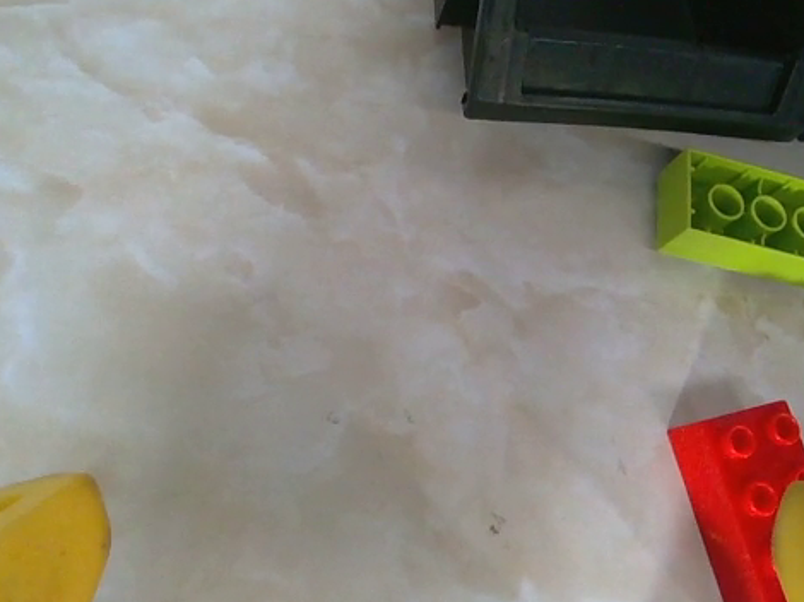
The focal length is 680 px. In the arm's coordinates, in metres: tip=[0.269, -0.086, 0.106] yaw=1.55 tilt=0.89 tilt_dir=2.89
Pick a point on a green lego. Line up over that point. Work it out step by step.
Green lego: at (738, 218)
Going straight down, the gripper lands at: (344, 532)
Error right in the picture ~ 0.120 m
Error up in the picture ~ 0.096 m
Picture right, in the arm's axes = (cos(yaw), sin(yaw)) = (cos(1.55), sin(1.55)) = (0.021, 1.000)
Picture up, in the arm's axes = (-sin(yaw), cos(yaw)) = (-1.000, 0.021)
Move = error right * picture right + error up * picture up = 0.120 * (0.021, 1.000) + 0.096 * (-1.000, 0.021) = (-0.093, 0.122) m
Goal = tip + move = (0.269, -0.086) + (-0.093, 0.122) = (0.176, 0.036) m
Length of the move = sqrt((-0.093)**2 + 0.122**2) = 0.153 m
Lined up before the move (within 0.02 m)? 0.153 >= 0.02, so no
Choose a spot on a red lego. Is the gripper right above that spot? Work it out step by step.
Red lego: at (741, 457)
Going straight down, the gripper lands at: (344, 532)
Error right in the picture ~ 0.107 m
Error up in the picture ~ 0.019 m
Picture right, in the arm's axes = (cos(yaw), sin(yaw)) = (cos(1.55), sin(1.55)) = (0.021, 1.000)
Picture up, in the arm's axes = (-sin(yaw), cos(yaw)) = (-1.000, 0.021)
Move = error right * picture right + error up * picture up = 0.107 * (0.021, 1.000) + 0.019 * (-1.000, 0.021) = (-0.017, 0.107) m
Goal = tip + move = (0.269, -0.086) + (-0.017, 0.107) = (0.252, 0.021) m
Length of the move = sqrt((-0.017)**2 + 0.107**2) = 0.108 m
Lined up (within 0.02 m)? 0.108 >= 0.02, so no
